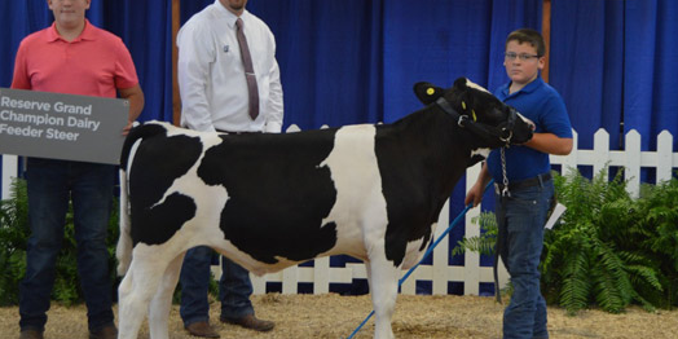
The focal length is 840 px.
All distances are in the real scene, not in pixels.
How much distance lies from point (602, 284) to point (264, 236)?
10.1 feet

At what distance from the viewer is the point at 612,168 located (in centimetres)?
698

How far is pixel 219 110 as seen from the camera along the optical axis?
211 inches

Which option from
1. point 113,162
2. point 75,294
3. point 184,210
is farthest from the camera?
point 75,294

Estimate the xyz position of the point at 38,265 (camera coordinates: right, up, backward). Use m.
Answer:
(-1.80, -0.58, -4.98)

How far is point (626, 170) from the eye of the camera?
267 inches

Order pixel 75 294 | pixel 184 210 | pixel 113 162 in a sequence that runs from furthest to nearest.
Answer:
pixel 75 294, pixel 113 162, pixel 184 210

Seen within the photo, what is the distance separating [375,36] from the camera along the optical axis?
7002 millimetres

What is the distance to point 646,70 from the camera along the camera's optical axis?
6839 mm

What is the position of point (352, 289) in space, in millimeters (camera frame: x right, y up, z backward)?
(115, -1019, -7118)

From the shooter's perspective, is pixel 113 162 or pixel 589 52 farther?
pixel 589 52

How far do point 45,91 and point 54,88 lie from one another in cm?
6

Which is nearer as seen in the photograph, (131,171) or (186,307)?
(131,171)

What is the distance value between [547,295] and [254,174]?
10.0 ft

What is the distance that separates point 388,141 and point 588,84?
3.19m

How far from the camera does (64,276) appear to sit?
6203 mm

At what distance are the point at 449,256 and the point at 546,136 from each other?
2.84 metres

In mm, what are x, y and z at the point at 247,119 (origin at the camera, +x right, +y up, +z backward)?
(-592, 323, -5408)

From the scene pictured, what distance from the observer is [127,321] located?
4.03m

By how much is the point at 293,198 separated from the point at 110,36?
5.70 feet

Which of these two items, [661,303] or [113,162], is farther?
[661,303]

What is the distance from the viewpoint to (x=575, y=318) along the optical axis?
19.4 ft

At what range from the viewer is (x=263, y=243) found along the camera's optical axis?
4.15 m
